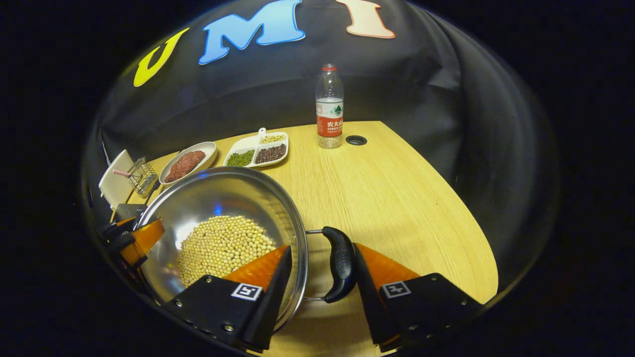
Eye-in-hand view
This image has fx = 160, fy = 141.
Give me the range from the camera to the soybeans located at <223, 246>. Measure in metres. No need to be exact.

0.18

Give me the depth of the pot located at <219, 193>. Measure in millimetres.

210

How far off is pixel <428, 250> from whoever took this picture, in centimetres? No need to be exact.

17

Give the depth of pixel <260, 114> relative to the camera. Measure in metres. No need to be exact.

0.45

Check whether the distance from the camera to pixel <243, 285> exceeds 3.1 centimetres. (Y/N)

Y

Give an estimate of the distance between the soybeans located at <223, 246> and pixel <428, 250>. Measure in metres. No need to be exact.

0.29

